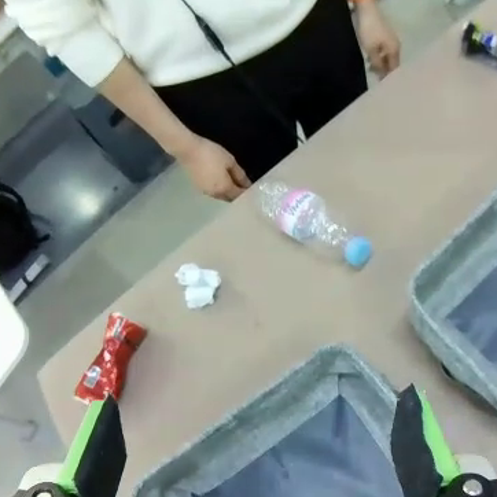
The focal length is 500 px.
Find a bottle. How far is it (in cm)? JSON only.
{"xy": [298, 210], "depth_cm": 58.7}
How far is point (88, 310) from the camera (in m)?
1.908
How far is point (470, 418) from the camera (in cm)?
45.9
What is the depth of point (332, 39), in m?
0.752
